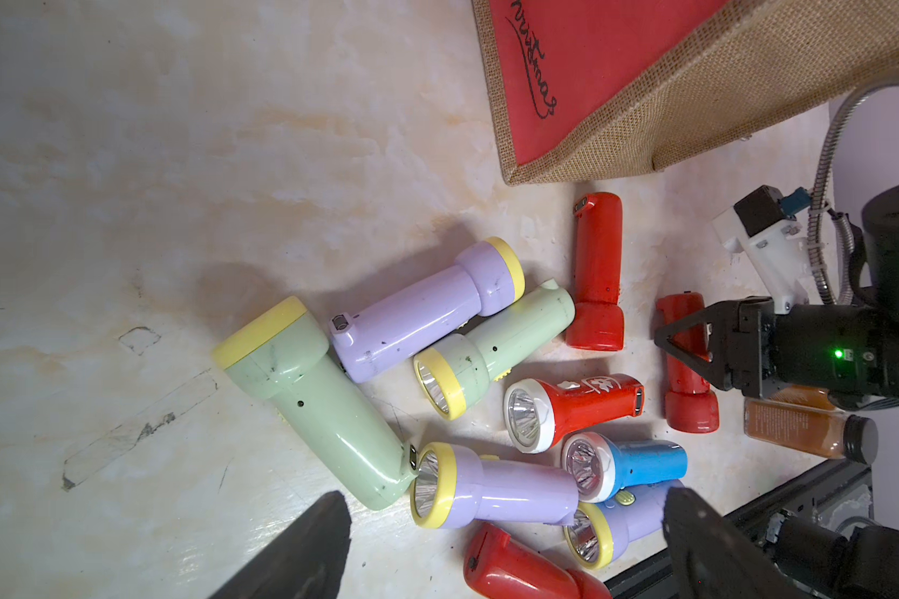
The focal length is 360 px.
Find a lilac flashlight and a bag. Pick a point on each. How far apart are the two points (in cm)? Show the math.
Lilac flashlight: pixel (378, 335), depth ≈ 20.1 cm
Bag: pixel (623, 86), depth ≈ 19.1 cm
Offset across the image ≈ 18.2 cm
Depth offset = 20.1 - 19.1 = 1.0 cm
Total distance = sqrt(offset across the image^2 + depth offset^2) = sqrt(18.2^2 + 1.0^2) = 18.2 cm
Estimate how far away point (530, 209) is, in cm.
29.5
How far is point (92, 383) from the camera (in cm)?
17.1
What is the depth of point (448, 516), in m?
0.210
